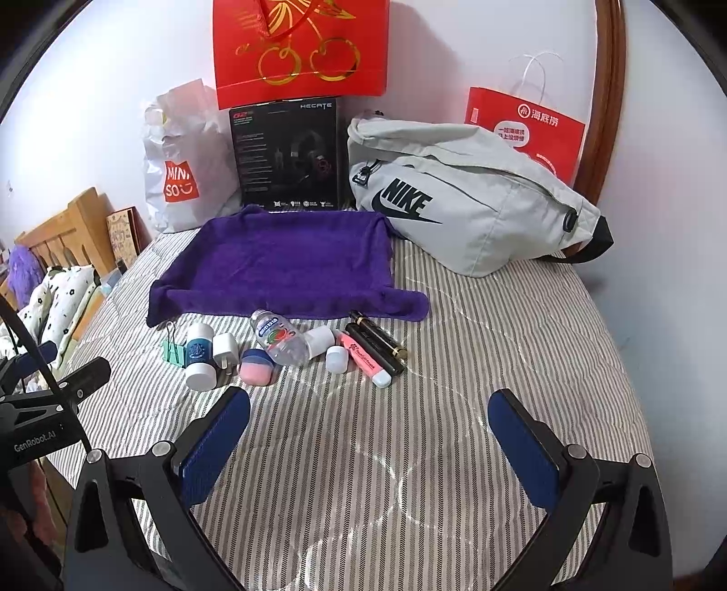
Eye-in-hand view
From where the picture was taken, pixel (226, 515) is about 6.8 in away.
The camera sees pixel (513, 136) at a depth of 15.0 in.
Seen from the camera, pixel (563, 348) lies at a depth of 12.2 in.
Comparing pixel (547, 177) and pixel (236, 501), the more distant object is pixel (547, 177).
Pixel (547, 177) and pixel (513, 136) sit about 6.6 in from each other.
From the lens, pixel (355, 129) is about 15.7 in away.
